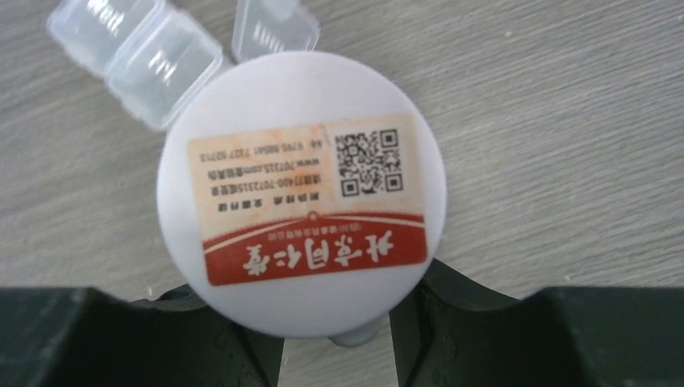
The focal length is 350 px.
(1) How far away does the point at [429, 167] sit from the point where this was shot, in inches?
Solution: 2.6
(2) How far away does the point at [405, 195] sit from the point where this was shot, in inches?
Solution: 2.6
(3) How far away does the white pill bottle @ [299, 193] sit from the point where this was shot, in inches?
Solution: 2.6
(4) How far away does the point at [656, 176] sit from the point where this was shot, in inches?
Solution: 5.9
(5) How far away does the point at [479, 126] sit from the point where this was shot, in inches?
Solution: 5.9
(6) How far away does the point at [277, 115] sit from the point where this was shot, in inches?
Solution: 2.6
